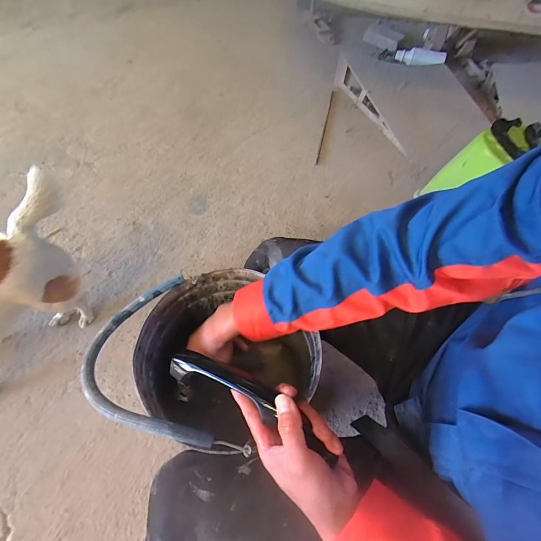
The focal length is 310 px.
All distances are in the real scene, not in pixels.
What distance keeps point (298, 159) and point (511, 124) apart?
2.134 ft

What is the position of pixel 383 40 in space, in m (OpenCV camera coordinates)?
(0.565, -1.156, 1.558)

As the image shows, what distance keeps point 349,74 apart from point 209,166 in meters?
0.750

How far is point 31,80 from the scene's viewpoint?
132.9 cm

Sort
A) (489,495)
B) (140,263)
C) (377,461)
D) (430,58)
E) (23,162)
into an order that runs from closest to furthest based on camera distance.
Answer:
(489,495)
(377,461)
(140,263)
(23,162)
(430,58)

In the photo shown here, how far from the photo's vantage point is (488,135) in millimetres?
865

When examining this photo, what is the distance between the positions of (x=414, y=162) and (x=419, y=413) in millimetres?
1060

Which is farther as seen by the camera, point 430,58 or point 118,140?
point 430,58

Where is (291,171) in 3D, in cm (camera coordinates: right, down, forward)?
(7.7, -36.6, 115.1)

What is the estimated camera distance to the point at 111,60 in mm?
1451

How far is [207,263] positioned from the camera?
936 mm

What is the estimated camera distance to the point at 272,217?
40.55 inches

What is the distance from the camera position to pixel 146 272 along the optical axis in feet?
2.930

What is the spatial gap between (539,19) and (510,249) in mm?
1040

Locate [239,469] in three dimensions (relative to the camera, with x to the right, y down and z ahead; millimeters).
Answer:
(-37, 242, 377)

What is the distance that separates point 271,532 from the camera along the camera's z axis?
0.331 m

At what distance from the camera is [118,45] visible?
148.7 centimetres

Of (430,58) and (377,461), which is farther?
(430,58)

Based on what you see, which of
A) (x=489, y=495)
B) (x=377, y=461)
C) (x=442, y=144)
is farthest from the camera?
(x=442, y=144)

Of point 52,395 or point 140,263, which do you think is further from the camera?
point 140,263

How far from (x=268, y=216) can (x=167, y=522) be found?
0.827m

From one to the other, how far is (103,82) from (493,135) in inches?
60.80

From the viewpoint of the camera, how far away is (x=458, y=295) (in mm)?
344
